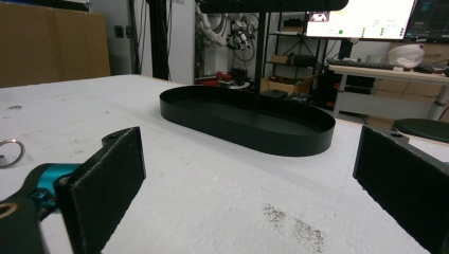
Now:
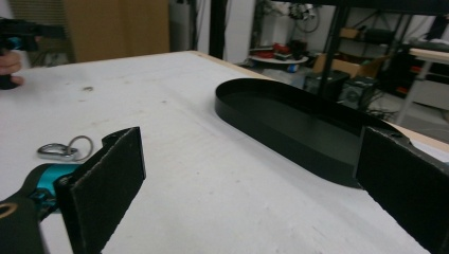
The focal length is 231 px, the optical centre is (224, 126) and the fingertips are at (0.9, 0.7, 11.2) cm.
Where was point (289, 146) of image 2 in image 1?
[234, 130]
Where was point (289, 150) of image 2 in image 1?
[235, 135]
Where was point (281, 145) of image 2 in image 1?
[226, 131]
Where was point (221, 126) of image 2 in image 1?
[168, 126]
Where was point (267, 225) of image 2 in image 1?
[218, 192]
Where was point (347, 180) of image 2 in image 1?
[287, 151]
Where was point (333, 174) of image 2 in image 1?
[274, 148]
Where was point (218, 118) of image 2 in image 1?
[164, 119]
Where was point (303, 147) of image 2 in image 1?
[246, 128]
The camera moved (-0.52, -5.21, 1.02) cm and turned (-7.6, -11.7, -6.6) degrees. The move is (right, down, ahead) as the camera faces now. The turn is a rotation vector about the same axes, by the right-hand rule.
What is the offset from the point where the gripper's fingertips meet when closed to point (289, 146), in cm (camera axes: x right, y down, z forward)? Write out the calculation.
In image 1: (234, 130)
Lens distortion: small
Corrected for the turn = (234, 130) rotated by (7.6, 11.7, 6.6) degrees = (284, 103)
Shift in y = 103 - 146 = -43 px
Pixels from centre = 103 - 126 = -23 px
Depth = (focal length * move down - pixels from centre * move ahead) / shift = (231 * (-5.21) - (-23) * 1.02) / (-43) = (-1203.51 - (-23.46)) / (-43) = -1180.05 / (-43) = 27.4 cm
Right of the camera = (x - centre x) * depth / focal length = (289 - 224) * 27.4 / 231 = 7.7 cm
Down from the camera = (y - centre y) * depth / focal length = (146 - 126) * 27.4 / 231 = 2.4 cm
From the fingertips = (right, down, depth) - fingertips = (7.7, 2.4, 27.4) - (0.9, 0.7, 11.2) = (6.8, 1.7, 16.2) cm
Is that point where the fingertips would close? no
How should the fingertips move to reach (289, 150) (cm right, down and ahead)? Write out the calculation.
In image 1: (235, 135)
Lens distortion: small
Corrected for the turn = (235, 135) rotated by (7.6, 11.7, 6.6) degrees = (284, 108)
Shift in y = 108 - 150 = -42 px
Pixels from centre = 108 - 126 = -18 px
Depth = (focal length * move down - pixels from centre * move ahead) / shift = (231 * (-5.21) - (-18) * 1.02) / (-42) = (-1203.51 - (-18.36)) / (-42) = -1185.15 / (-42) = 28.2 cm
Right of the camera = (x - centre x) * depth / focal length = (289 - 224) * 28.2 / 231 = 7.9 cm
Down from the camera = (y - centre y) * depth / focal length = (150 - 126) * 28.2 / 231 = 2.9 cm
From the fingertips = (right, down, depth) - fingertips = (7.9, 2.9, 28.2) - (0.9, 0.7, 11.2) = (7.0, 2.2, 17.0) cm
Is that point where the fingertips would close? no
